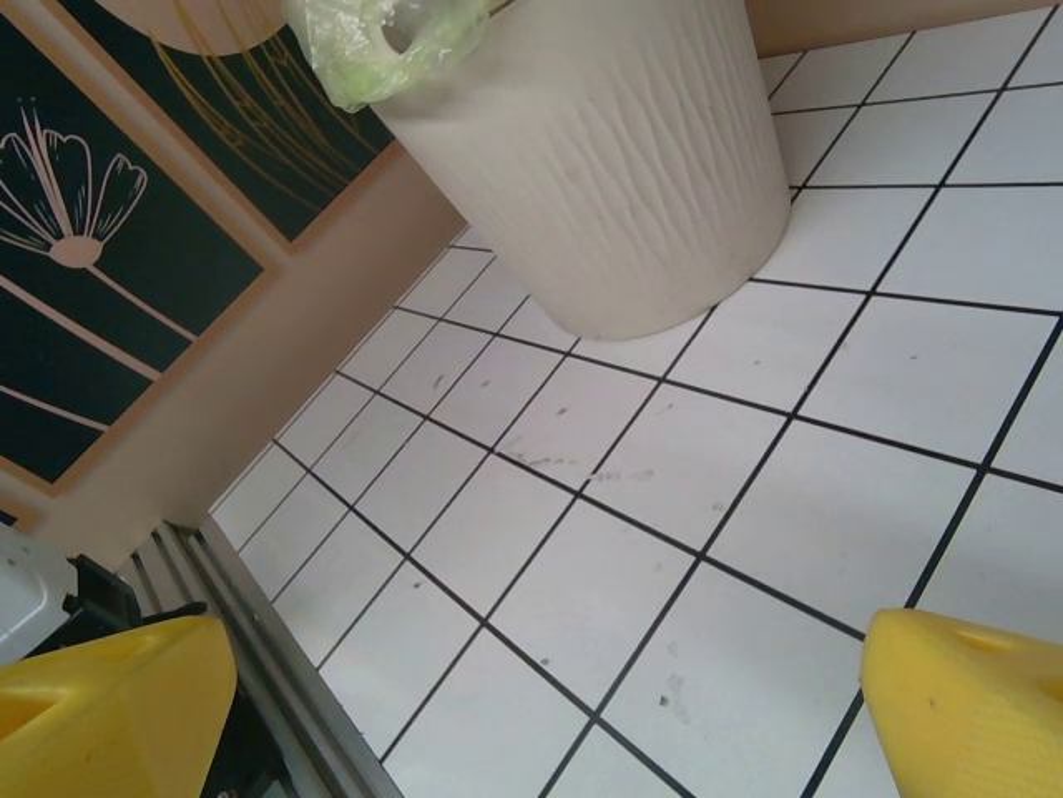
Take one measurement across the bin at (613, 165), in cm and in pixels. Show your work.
Actual span ≈ 21.2 cm
Opposite edges: (492, 245), (755, 48)
Span in pixels = √((755 - 492)² + (245 - 48)²) = 329 px
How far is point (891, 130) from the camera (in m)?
0.492
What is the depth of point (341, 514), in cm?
55.7
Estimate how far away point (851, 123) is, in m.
0.523
